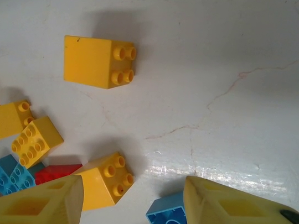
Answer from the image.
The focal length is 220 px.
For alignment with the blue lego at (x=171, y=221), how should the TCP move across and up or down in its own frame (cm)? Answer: Approximately 3 cm right and 7 cm down.
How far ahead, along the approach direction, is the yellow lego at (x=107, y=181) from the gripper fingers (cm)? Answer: 5 cm more.
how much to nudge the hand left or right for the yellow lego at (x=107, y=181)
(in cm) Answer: For the yellow lego at (x=107, y=181): 2 cm left.
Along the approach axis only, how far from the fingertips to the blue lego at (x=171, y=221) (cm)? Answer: Approx. 3 cm.
